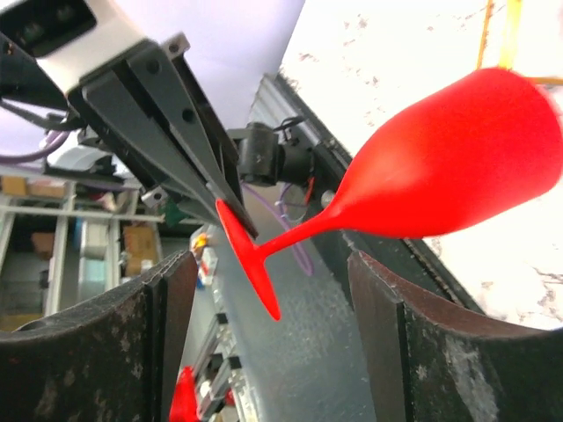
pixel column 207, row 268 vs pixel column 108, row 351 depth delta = 863 millimeters
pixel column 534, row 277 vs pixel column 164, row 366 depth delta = 178 millimeters
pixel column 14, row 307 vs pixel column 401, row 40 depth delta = 1603 millimeters
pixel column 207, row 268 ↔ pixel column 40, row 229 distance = 2125 millimeters
